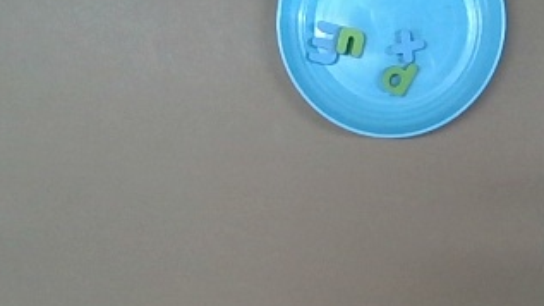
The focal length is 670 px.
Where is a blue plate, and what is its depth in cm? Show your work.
Pixel: (393, 6)
Endpoints: (277, 21), (505, 21)
Span in pixels = 505 − 277 = 228 px
True span ≈ 19.9 cm
Distance = focal length × true span ÷ span in pixels = 670 × 19.9 ÷ 228 = 58.5 cm
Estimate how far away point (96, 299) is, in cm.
63.7
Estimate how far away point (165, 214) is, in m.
0.63
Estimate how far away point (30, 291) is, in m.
0.64
